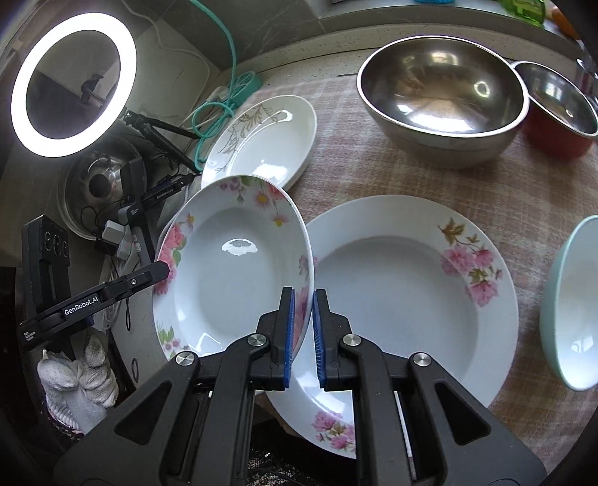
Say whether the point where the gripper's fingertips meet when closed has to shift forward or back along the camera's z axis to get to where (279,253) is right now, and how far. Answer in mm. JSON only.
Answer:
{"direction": "forward", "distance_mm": 33}

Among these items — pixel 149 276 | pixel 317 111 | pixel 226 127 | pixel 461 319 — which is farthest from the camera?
pixel 226 127

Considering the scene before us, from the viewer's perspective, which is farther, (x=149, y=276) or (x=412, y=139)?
(x=149, y=276)

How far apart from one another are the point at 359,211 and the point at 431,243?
0.061 metres

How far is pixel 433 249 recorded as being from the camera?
0.143 metres

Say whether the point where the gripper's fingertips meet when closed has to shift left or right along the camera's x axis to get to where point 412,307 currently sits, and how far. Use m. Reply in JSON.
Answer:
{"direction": "right", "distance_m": 0.079}

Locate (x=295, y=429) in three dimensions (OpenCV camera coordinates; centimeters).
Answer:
(-0.3, 15.3, 13.4)

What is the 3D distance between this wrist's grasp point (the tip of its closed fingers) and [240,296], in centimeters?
6.9

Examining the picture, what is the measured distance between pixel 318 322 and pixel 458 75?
233 millimetres

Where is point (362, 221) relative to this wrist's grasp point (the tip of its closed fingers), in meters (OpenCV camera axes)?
(0.047, -0.048, 0.044)

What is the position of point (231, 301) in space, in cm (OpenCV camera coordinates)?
(-5.7, 5.5, 18.1)

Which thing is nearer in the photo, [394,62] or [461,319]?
[461,319]

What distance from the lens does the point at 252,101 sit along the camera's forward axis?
360mm

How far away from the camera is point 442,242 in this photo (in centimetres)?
13.9

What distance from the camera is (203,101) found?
485 millimetres

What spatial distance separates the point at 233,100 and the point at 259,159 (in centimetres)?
26.7

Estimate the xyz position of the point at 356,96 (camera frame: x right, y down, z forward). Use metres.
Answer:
(0.072, -0.176, 0.245)

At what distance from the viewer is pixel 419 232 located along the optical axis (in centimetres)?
15.0

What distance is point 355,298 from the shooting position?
0.168 metres

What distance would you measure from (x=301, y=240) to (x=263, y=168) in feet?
0.580

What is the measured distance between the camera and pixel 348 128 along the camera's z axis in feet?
0.769

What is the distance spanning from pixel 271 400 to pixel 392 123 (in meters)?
0.225

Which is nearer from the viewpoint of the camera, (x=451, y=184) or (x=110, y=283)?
(x=110, y=283)

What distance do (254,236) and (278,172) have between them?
0.365ft

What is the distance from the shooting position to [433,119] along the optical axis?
0.151 meters

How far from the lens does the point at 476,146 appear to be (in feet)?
0.335

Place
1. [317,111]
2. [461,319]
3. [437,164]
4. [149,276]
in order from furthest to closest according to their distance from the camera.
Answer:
[317,111] > [149,276] > [437,164] > [461,319]
